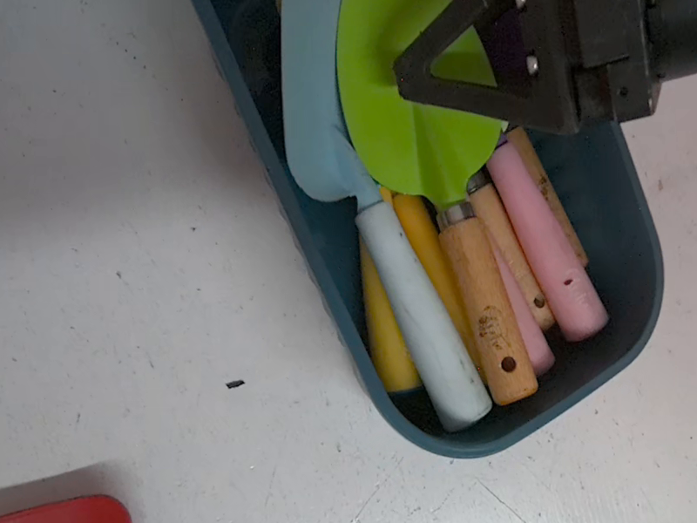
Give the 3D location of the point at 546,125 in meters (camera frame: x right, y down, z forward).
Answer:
(0.075, -0.047, 0.217)

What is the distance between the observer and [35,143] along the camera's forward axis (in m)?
0.278

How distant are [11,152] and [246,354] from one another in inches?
4.69

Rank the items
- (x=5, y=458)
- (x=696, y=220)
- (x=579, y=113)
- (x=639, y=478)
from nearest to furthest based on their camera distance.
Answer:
1. (x=579, y=113)
2. (x=5, y=458)
3. (x=639, y=478)
4. (x=696, y=220)

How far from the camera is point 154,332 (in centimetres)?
27.6

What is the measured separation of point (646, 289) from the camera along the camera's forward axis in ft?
0.891

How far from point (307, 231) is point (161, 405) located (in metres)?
0.102

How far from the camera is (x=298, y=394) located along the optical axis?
0.285 m

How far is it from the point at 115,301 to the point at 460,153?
0.539 ft

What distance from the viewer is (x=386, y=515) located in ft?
0.935

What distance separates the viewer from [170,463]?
0.878 feet

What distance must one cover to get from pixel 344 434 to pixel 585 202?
0.554 ft

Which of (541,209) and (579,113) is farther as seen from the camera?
(541,209)

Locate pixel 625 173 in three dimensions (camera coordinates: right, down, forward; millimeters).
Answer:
(136, -40, 274)

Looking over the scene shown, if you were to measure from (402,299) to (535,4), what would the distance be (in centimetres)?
11.9

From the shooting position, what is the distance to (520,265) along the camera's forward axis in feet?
0.954

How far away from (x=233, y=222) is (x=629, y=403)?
0.808 feet

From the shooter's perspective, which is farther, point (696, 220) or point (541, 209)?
point (696, 220)

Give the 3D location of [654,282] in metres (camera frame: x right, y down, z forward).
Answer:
(0.151, 0.009, 0.268)

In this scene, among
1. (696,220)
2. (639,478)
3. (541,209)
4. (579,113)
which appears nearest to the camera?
(579,113)

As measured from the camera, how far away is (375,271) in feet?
0.896

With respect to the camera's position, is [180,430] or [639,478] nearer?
[180,430]

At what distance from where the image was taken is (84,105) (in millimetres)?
284
